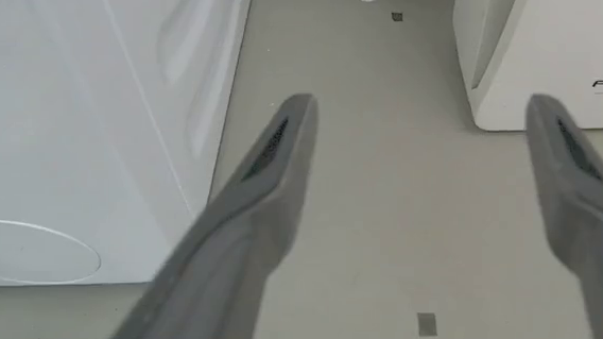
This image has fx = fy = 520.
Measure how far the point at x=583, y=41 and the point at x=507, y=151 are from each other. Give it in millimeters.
Around 174 mm
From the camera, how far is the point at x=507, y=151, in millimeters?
Around 596 mm
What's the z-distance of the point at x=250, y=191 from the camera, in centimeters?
Around 9.1 cm
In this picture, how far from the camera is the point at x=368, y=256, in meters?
Around 0.543 m
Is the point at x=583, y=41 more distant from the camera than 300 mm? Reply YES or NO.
YES
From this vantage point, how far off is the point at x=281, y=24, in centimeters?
Around 77.2 cm
